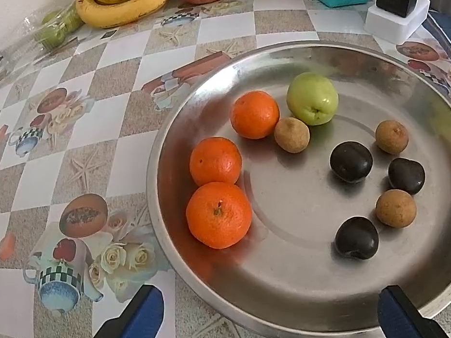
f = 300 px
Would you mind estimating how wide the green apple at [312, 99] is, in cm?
approximately 4.0 centimetres
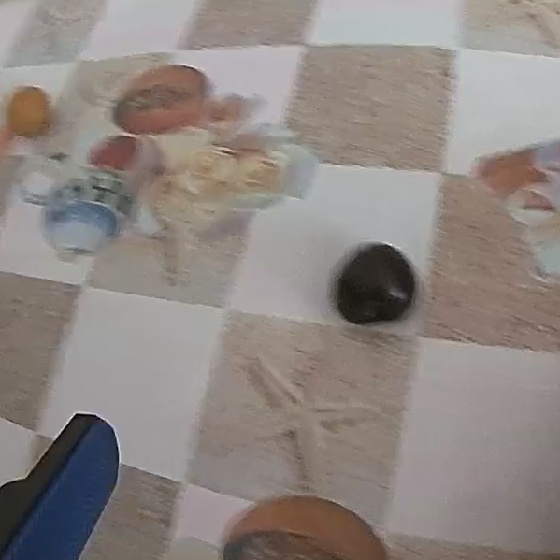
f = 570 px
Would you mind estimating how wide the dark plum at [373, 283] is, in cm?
approximately 2.7 centimetres
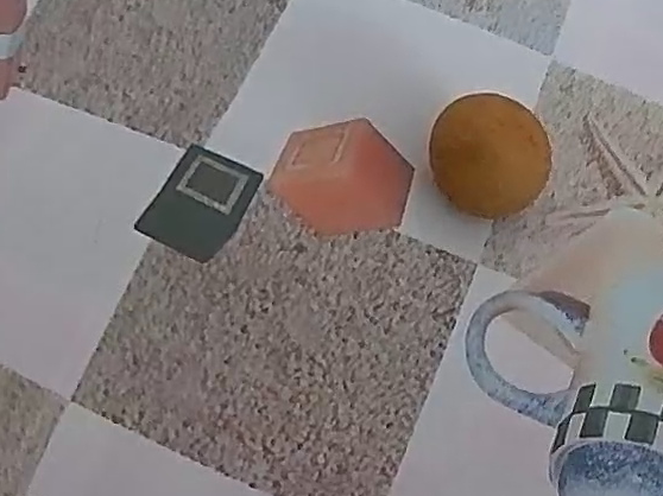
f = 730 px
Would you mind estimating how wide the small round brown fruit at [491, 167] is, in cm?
approximately 2.5 centimetres
